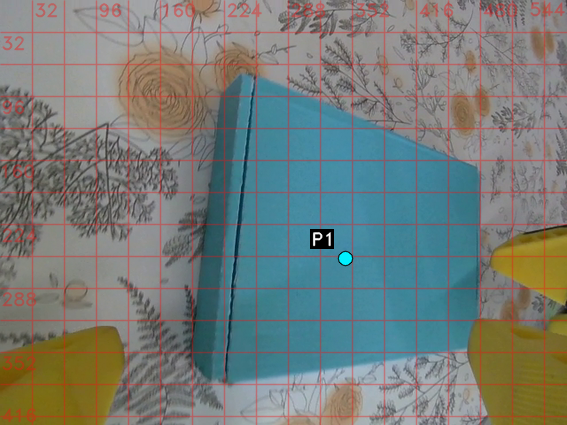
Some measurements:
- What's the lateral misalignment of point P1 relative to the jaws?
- right by 0.027 meters
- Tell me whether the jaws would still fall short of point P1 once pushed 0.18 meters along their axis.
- no
